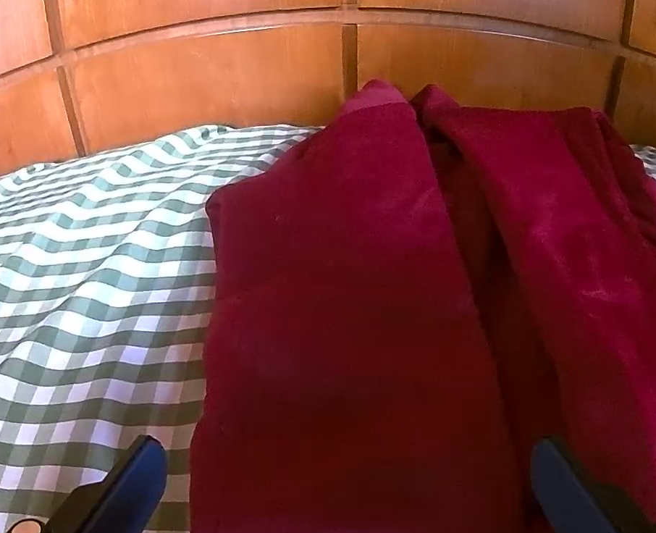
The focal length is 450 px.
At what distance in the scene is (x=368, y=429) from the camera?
19.5cm

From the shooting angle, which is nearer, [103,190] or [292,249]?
[292,249]

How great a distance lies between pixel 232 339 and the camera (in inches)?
9.29

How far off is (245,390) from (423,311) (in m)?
0.111

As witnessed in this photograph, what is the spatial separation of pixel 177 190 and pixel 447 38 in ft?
1.341

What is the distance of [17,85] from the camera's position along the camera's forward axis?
53.4cm

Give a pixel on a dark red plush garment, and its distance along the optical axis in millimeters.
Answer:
[347,382], 214 millimeters

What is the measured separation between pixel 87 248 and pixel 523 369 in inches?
14.77

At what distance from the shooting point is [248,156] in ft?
1.674

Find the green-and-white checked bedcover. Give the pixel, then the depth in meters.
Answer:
(6,295), 0.324 meters

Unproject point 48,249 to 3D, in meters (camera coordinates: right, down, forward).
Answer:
(-0.273, -0.024, 0.375)

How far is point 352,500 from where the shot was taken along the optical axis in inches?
6.58

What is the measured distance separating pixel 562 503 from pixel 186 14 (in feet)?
2.100

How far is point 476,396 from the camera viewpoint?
0.678ft

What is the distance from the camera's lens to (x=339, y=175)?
358 millimetres

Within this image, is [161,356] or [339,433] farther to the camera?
[161,356]

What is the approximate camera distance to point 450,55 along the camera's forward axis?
1.830 feet

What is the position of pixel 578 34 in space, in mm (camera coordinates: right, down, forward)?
(361, -356, 519)

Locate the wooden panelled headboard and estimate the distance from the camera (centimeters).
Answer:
(202, 71), 56.8 centimeters

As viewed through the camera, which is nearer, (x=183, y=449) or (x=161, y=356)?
(x=183, y=449)
